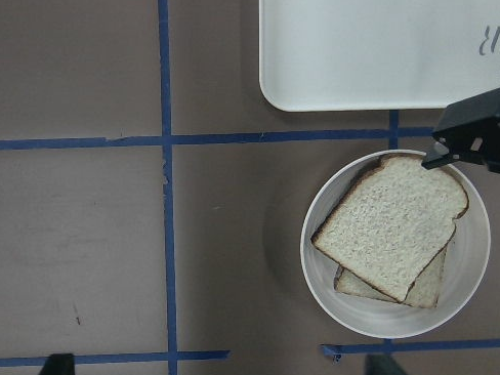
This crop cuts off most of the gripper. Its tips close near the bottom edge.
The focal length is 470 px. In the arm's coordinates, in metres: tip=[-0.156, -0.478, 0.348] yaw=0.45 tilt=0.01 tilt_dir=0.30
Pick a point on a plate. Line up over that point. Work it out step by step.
Plate: at (368, 317)
Spot straight below the gripper: (186, 212)
Offset right in the picture ≈ 0.198 m
Offset up in the picture ≈ -0.116 m
Picture right, in the arm's axes = (cos(yaw), sin(yaw)) = (cos(0.45), sin(0.45)) = (0.900, 0.435)
Picture up, in the arm's axes = (-sin(yaw), cos(yaw)) = (-0.435, 0.900)
Move = offset right × picture right + offset up × picture up = 0.198 × (0.900, 0.435) + (-0.116) × (-0.435, 0.900) = (0.229, -0.018) m
Goal = tip + move = (-0.156, -0.478) + (0.229, -0.018) = (0.073, -0.496) m
Distance to move = √(0.229² + (-0.018)²) = 0.230 m
Already lined up (within 0.02 m)? 0.230 ≥ 0.02, so no
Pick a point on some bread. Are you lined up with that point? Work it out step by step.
Bread: at (384, 232)
Spot straight below the gripper: (186, 212)
Offset right in the picture ≈ 0.203 m
Offset up in the picture ≈ -0.017 m
Picture right, in the arm's axes = (cos(yaw), sin(yaw)) = (cos(0.45), sin(0.45)) = (0.900, 0.435)
Picture up, in the arm's axes = (-sin(yaw), cos(yaw)) = (-0.435, 0.900)
Move = offset right × picture right + offset up × picture up = 0.203 × (0.900, 0.435) + (-0.017) × (-0.435, 0.900) = (0.190, 0.073) m
Goal = tip + move = (-0.156, -0.478) + (0.190, 0.073) = (0.034, -0.405) m
Distance to move = √(0.190² + 0.073²) = 0.204 m
Lined up (within 0.02 m)? 0.204 ≥ 0.02, so no
